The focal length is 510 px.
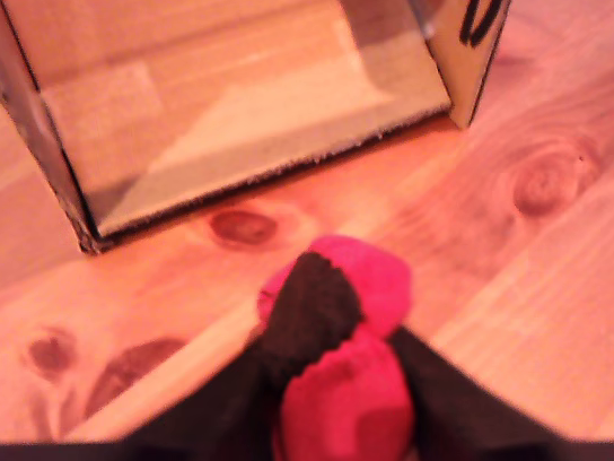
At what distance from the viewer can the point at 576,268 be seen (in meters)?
0.167

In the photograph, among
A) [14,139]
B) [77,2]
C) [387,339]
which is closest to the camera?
[387,339]

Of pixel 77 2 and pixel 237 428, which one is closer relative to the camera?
pixel 237 428

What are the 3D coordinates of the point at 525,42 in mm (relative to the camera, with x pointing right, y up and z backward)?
(101, 87, -236)

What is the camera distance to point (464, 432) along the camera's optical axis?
0.079m

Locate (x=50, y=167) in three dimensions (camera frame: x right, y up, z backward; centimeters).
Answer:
(-7.1, 1.7, -14.3)

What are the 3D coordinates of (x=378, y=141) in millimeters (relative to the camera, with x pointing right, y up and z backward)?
(28, 35, -199)

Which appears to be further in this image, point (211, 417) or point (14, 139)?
point (14, 139)

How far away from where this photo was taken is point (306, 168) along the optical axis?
0.191m

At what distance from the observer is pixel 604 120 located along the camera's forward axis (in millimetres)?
206

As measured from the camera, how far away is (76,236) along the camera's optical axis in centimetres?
17.4

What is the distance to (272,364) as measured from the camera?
0.105 meters

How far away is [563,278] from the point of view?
165mm

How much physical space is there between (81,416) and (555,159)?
0.183 m

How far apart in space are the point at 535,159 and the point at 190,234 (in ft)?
0.432

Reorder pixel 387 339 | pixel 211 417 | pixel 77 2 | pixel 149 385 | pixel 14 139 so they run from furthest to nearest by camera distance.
1. pixel 14 139
2. pixel 77 2
3. pixel 149 385
4. pixel 387 339
5. pixel 211 417

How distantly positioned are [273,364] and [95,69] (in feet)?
0.386

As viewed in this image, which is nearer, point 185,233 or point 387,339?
point 387,339

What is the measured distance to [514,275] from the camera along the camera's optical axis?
16.5cm

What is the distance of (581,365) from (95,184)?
0.157 metres

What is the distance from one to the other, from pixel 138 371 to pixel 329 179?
0.301 feet

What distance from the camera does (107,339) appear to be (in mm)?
153

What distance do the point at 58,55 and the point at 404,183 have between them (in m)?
0.123
